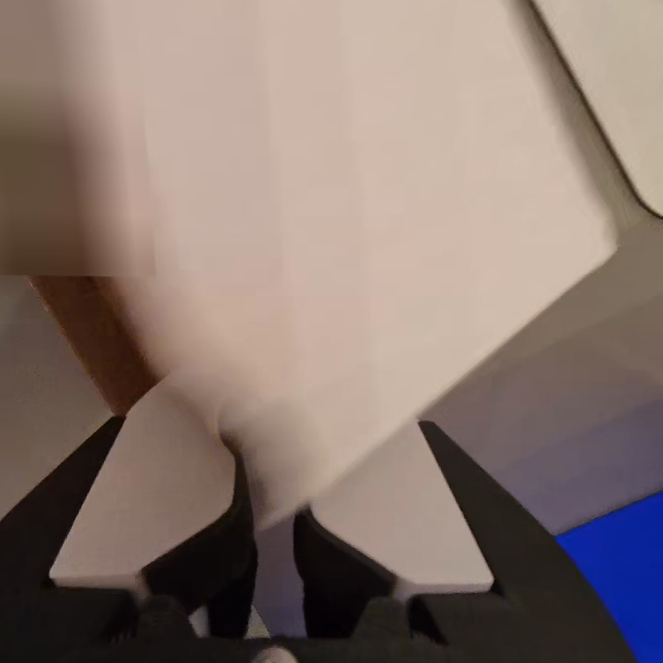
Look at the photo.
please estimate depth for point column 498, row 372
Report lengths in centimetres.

Depth: 22.1 cm.

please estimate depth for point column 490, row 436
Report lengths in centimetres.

Depth: 22.1 cm.

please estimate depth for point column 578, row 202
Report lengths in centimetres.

Depth: 22.9 cm.

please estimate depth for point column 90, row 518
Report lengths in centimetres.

Depth: 6.3 cm.

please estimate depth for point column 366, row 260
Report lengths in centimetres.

Depth: 7.8 cm.

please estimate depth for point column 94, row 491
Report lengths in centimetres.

Depth: 6.8 cm.

